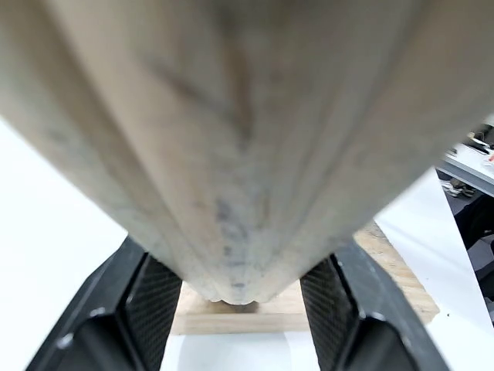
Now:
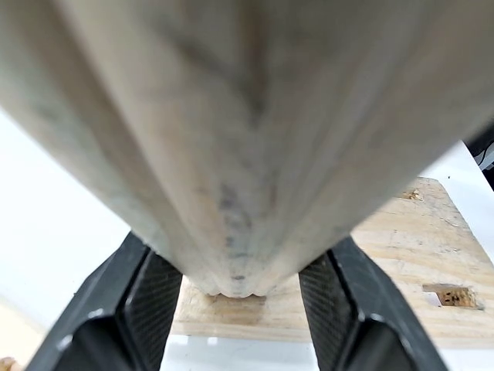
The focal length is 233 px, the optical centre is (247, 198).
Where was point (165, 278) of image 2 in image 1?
on the gripper
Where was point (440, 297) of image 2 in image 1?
out of view
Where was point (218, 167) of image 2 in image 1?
moved
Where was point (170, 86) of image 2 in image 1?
moved
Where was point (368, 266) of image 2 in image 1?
on the gripper
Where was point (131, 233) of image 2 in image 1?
on the gripper
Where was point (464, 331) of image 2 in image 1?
out of view
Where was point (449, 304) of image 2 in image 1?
out of view
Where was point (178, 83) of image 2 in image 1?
moved
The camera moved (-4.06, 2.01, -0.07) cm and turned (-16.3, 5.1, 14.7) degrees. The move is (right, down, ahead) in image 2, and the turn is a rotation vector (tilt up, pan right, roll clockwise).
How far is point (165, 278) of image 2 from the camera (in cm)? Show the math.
Match in image 1: it moves with the camera, so can't triangulate
Estimated depth ~ 6.9 cm
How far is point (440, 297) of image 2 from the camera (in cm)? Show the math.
Match in image 1: out of view, so can't triangulate
Estimated depth ~ 11.2 cm
